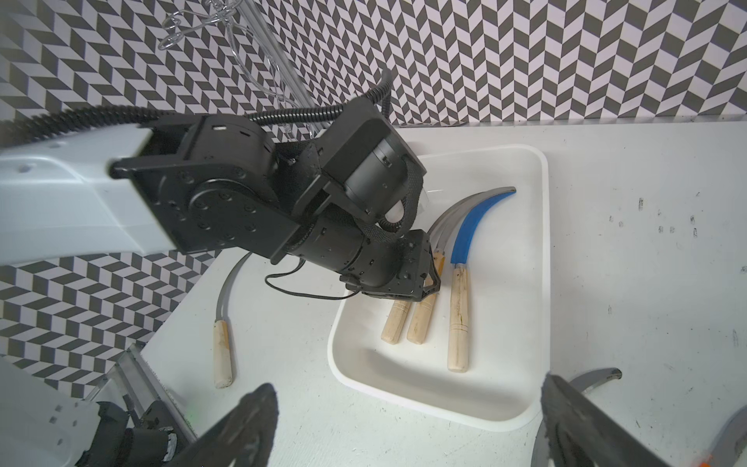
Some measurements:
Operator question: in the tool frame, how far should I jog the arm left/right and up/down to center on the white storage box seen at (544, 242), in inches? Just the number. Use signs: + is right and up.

(6.7, -1.7)

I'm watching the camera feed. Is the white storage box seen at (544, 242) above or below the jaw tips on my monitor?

above

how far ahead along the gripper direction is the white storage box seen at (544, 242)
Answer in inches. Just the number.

8.0

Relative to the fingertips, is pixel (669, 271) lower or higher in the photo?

higher

